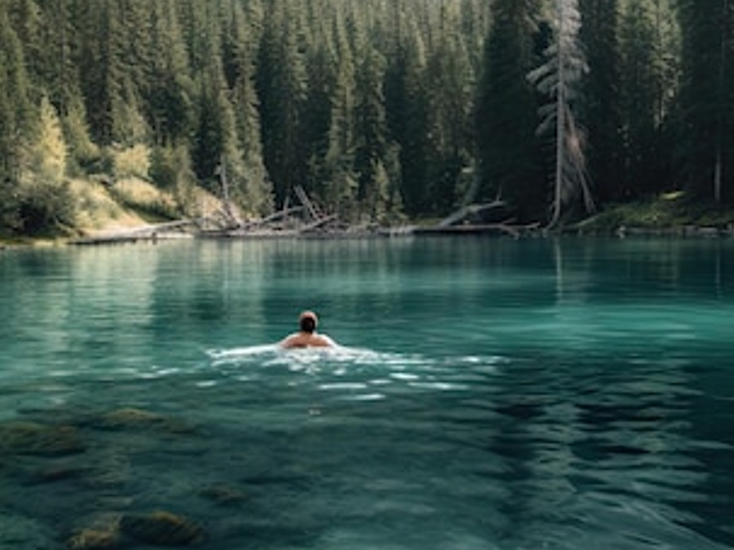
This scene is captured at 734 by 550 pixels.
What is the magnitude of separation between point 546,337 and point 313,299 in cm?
976

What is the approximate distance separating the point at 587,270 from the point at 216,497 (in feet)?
91.5

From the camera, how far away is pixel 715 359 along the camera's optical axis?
50.8ft

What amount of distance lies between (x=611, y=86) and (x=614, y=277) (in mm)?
46253

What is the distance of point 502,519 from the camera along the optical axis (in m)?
7.61

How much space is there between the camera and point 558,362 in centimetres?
1542

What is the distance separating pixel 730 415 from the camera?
11361 mm

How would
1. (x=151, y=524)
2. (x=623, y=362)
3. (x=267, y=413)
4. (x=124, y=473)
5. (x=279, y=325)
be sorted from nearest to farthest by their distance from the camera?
(x=151, y=524) < (x=124, y=473) < (x=267, y=413) < (x=623, y=362) < (x=279, y=325)

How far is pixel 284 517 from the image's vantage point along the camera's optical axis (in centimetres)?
763

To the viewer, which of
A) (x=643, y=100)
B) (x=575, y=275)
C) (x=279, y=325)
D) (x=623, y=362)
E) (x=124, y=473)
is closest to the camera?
(x=124, y=473)

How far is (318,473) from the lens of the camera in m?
8.96

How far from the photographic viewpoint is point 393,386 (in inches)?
536

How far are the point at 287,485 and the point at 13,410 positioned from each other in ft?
16.2

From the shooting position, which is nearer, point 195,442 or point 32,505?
point 32,505

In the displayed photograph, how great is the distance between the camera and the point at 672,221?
210ft

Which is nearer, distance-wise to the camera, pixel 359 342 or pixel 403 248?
pixel 359 342

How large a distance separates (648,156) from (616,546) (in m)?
69.8

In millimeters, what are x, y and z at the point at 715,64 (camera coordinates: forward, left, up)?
(64633, -22085, 13401)

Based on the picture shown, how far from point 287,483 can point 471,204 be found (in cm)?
6945

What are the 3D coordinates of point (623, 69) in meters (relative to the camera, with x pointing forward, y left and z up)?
(74.75, -18.88, 15.22)

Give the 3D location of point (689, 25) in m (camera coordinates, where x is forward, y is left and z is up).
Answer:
(66.98, -21.18, 16.47)

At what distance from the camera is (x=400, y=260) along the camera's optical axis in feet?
150

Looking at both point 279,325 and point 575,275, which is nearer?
point 279,325
